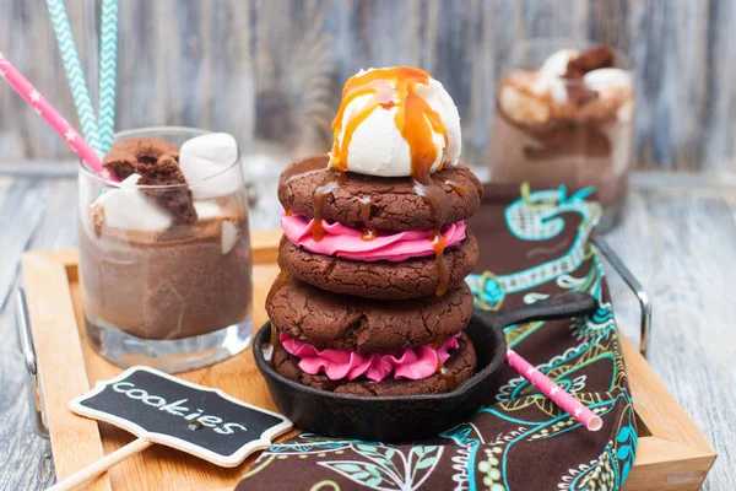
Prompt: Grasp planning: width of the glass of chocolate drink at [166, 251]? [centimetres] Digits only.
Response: 6.9

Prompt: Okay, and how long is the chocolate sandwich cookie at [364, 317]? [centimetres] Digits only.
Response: 7.4

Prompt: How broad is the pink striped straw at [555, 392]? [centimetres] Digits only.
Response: 0.6

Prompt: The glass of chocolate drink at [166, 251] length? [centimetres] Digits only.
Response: 9.9

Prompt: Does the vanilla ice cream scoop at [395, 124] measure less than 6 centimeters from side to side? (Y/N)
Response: Y

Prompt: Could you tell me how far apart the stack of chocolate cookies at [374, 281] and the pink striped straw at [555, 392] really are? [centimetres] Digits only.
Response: 8.4

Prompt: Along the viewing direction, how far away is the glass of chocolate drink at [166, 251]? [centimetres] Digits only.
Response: 59.5

